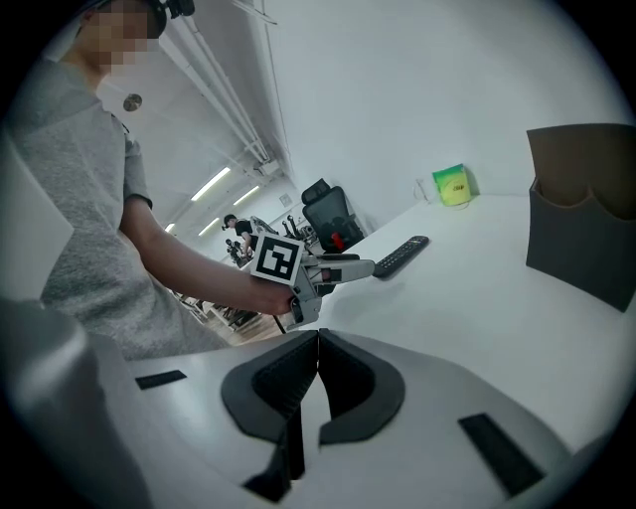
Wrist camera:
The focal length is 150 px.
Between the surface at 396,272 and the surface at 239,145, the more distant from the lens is the surface at 239,145.
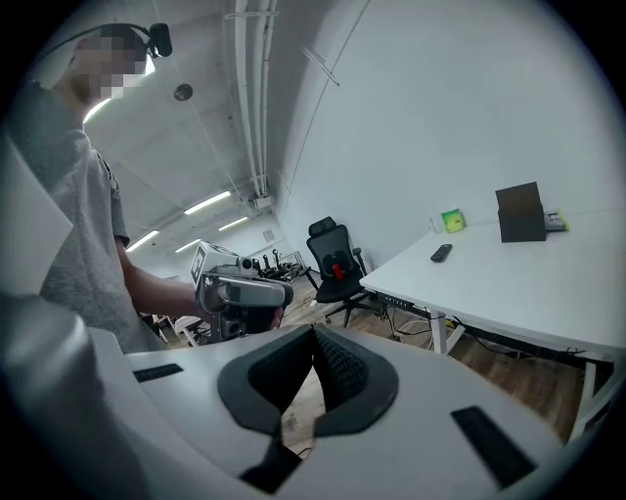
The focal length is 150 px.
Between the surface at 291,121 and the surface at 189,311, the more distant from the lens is the surface at 291,121.
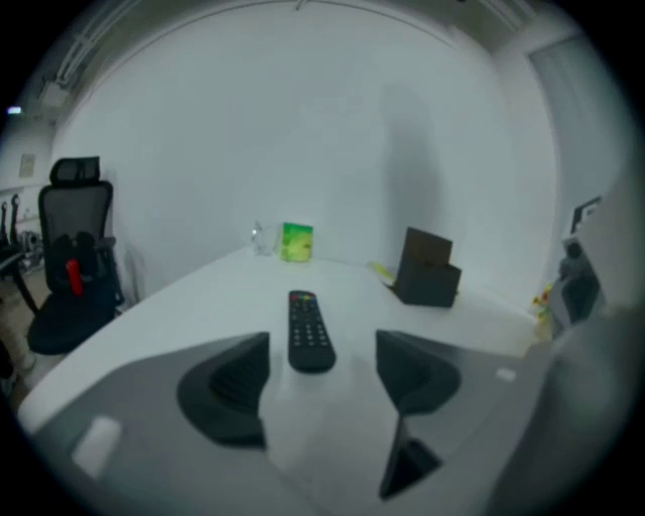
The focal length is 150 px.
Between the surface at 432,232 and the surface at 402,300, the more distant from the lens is the surface at 432,232.
